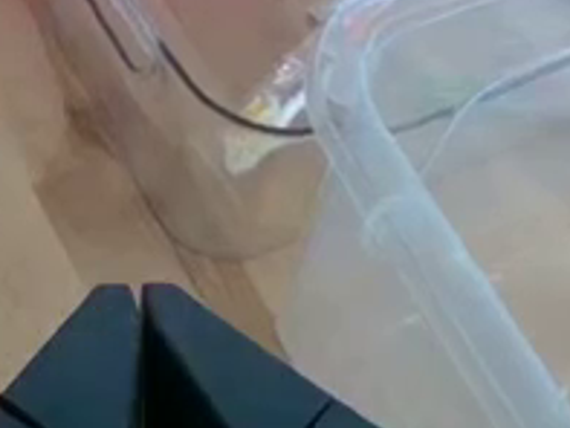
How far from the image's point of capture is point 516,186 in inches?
15.41

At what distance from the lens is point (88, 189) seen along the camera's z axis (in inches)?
13.72

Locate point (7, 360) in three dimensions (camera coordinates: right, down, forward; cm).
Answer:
(-9.4, 5.0, 31.1)

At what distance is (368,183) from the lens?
0.206 metres

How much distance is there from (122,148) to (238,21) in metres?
0.081

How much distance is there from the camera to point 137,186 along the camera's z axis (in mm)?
355

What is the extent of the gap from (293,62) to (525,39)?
0.138 m

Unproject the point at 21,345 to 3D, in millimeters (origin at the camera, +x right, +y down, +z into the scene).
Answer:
(-90, 46, 315)

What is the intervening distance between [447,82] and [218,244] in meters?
0.118

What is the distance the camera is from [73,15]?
37.1cm

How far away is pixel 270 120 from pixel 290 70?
28 mm

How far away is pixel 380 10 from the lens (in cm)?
21.7

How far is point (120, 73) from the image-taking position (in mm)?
365

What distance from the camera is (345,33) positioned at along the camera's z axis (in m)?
0.214

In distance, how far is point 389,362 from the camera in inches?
11.60

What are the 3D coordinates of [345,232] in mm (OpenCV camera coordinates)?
(15, 5, 265)

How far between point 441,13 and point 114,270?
0.526 ft

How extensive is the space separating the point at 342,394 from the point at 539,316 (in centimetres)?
8.2
